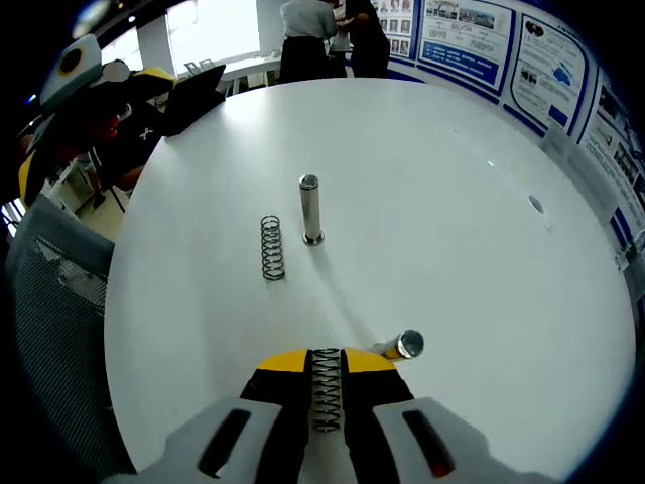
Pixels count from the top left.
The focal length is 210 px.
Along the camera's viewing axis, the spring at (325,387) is 10.0 cm out.
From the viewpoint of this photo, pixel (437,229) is 17.4 cm away.
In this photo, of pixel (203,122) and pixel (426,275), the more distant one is pixel (203,122).
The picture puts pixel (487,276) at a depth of 14.6 cm.
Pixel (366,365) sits 8.0 cm from the camera.
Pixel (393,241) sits 16.6 cm from the camera.
